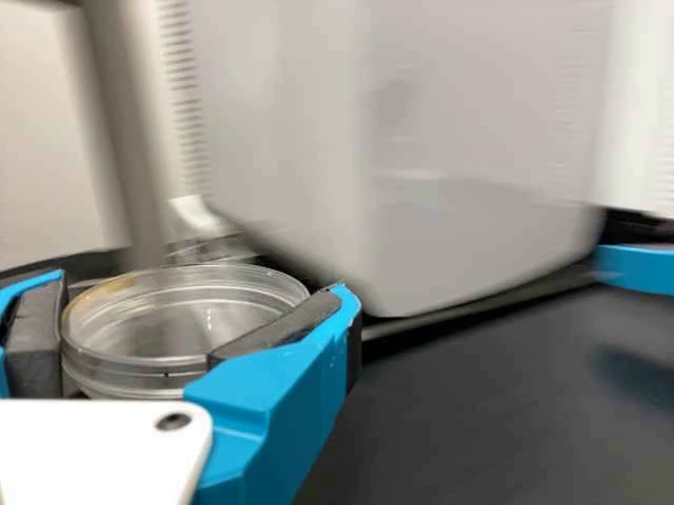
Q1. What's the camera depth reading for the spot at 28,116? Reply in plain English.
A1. Close to 81.5 cm.

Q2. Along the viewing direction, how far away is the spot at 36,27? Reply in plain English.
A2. It's roughly 78.5 cm from the lens.

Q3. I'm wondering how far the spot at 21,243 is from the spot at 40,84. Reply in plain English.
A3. Somewhere around 28.2 cm.

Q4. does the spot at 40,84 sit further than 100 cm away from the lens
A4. No

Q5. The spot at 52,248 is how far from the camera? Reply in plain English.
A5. Around 88.6 cm.

